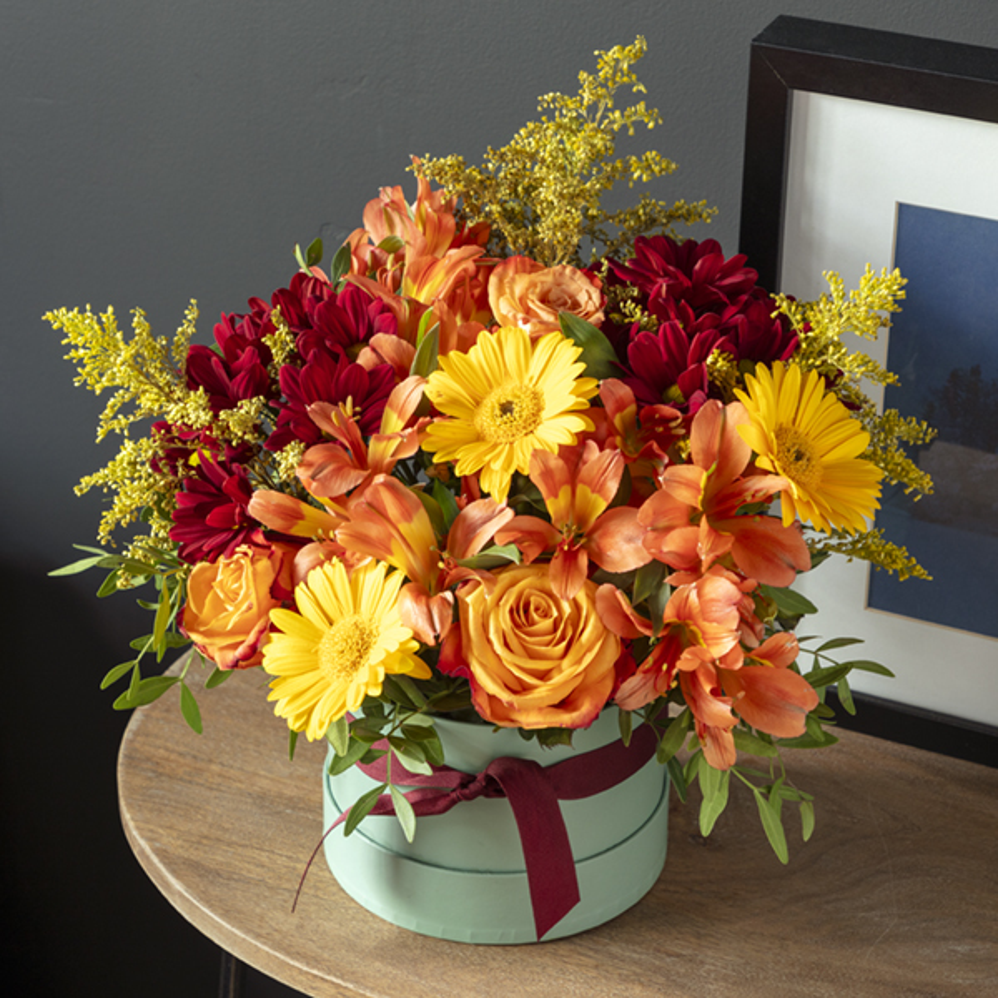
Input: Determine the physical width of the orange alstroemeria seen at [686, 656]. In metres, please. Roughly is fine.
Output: Something like 0.07 metres.
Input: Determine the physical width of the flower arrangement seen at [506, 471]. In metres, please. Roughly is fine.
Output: Something like 0.34 metres.
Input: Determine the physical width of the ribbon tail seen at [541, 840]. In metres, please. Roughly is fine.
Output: Something like 0.02 metres.
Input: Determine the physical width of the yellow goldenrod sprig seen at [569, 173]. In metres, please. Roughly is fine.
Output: Something like 0.10 metres.
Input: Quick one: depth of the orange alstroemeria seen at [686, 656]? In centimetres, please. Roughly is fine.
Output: Its depth is about 71 centimetres.
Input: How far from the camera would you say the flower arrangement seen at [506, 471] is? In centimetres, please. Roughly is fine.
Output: It's roughly 72 centimetres from the lens.
